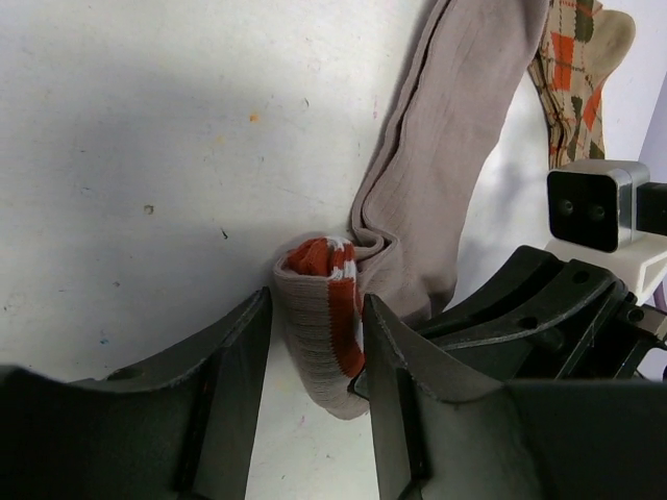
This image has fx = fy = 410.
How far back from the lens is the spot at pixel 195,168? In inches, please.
Roughly 4.8 inches.
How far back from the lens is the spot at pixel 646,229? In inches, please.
Roughly 7.7 inches.
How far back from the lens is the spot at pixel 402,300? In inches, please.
Roughly 8.1 inches.
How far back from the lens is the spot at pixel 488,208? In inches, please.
Roughly 10.2 inches.
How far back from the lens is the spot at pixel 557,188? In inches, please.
Roughly 8.7 inches.
